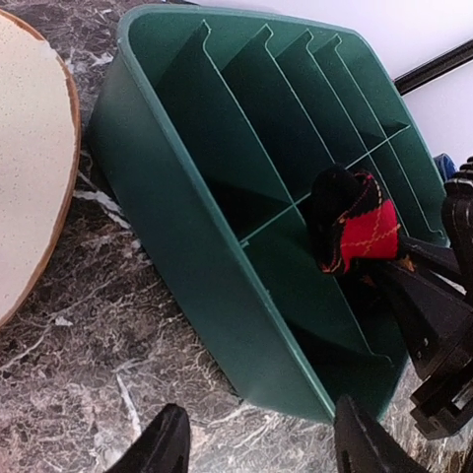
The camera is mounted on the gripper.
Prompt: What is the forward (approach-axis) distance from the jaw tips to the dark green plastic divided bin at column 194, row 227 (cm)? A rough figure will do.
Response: The dark green plastic divided bin at column 194, row 227: 6 centimeters.

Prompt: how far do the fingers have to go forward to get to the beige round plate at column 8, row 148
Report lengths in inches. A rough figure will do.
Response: 3 inches forward.

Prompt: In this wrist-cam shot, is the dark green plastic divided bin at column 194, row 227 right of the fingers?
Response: no

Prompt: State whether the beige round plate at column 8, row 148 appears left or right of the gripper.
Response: It's left for the beige round plate at column 8, row 148.

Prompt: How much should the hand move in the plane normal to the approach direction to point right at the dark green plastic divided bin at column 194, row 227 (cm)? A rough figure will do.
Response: The alignment correction needed for the dark green plastic divided bin at column 194, row 227 in gripper coordinates is 3 centimeters left and 3 centimeters up.

